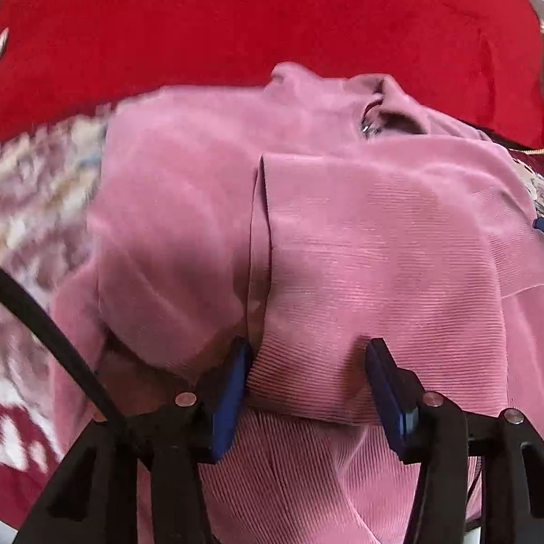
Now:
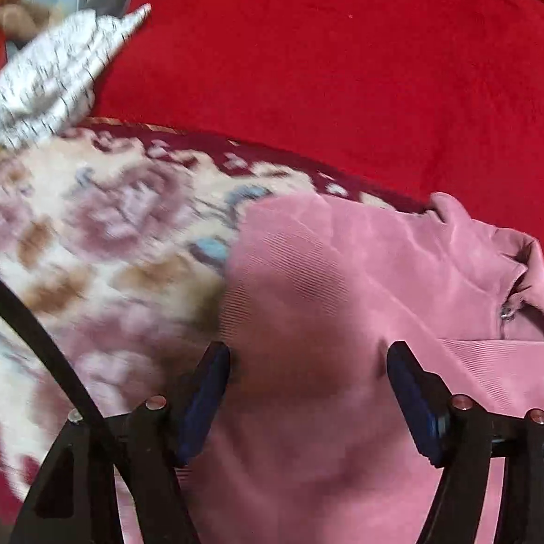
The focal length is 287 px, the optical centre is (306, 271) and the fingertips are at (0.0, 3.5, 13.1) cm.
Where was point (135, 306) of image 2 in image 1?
[42, 224]
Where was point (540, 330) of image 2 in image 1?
[412, 133]
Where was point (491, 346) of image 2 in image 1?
[355, 147]
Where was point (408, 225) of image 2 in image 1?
[253, 93]
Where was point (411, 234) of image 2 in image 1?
[258, 98]
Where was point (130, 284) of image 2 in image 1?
[37, 215]
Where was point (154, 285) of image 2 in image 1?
[53, 205]
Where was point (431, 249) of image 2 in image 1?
[279, 104]
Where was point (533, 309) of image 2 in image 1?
[397, 119]
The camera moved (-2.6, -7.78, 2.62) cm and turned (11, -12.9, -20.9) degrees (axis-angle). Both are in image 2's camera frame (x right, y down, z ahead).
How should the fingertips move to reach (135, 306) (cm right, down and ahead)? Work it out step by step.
Same point in image 1: (42, 224)
Lens distortion: too large to triangulate
Estimated depth ~ 14.4 cm
Right of the camera ~ -9.9 cm
Down from the camera ~ 2.0 cm
Offset = (right, down, depth) - fingertips = (-9.9, 2.0, 14.4) - (0.0, 3.5, 13.1) = (-9.9, -1.5, 1.3) cm
Is that point where the fingertips would close? no
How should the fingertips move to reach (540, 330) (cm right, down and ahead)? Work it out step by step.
Same point in image 1: (412, 133)
Lens distortion: too large to triangulate
Estimated depth ~ 18.6 cm
Right of the camera ~ 20.7 cm
Down from the camera ~ 5.1 cm
Offset = (right, down, depth) - fingertips = (20.7, 5.1, 18.6) - (0.0, 3.5, 13.1) = (20.7, 1.6, 5.5) cm
Is that point where the fingertips would close? no
